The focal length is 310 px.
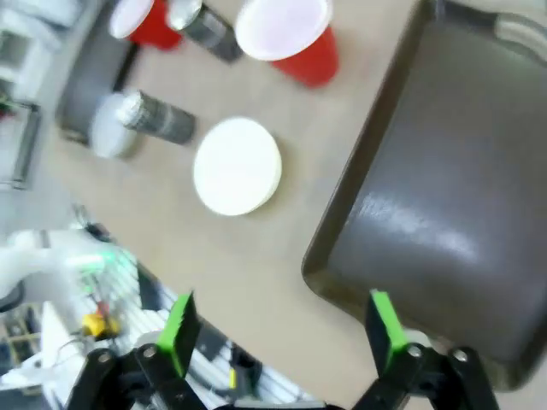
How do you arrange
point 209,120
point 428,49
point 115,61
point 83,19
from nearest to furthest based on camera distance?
point 428,49 < point 209,120 < point 115,61 < point 83,19

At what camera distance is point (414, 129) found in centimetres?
30.4

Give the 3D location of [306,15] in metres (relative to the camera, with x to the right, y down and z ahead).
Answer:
(0.028, -0.189, 0.257)

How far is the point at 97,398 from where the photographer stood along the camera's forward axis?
67 millimetres

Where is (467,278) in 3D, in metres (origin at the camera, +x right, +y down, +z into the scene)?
(0.194, 0.068, 0.270)

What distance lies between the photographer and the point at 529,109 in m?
0.243

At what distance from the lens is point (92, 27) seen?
0.595 m

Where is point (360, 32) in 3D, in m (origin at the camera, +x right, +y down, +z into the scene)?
(0.104, -0.227, 0.336)

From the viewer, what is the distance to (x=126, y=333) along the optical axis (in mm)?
729

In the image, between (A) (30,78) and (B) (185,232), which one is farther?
(A) (30,78)

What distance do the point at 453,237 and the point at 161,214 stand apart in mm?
406

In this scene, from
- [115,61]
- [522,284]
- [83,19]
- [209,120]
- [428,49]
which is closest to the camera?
[522,284]

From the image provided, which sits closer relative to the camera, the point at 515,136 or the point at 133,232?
the point at 515,136

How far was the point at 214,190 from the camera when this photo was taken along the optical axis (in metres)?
0.359

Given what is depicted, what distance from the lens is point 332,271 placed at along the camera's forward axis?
0.338 meters

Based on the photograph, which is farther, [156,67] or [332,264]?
[156,67]

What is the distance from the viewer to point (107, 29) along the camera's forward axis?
60.1cm

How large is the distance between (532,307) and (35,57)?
4232mm

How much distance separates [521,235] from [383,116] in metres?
0.195

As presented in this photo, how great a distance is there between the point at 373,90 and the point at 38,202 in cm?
345.7

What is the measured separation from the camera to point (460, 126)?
0.281 meters

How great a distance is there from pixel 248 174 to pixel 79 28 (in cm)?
349.8

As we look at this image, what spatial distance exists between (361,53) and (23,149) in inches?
157.56
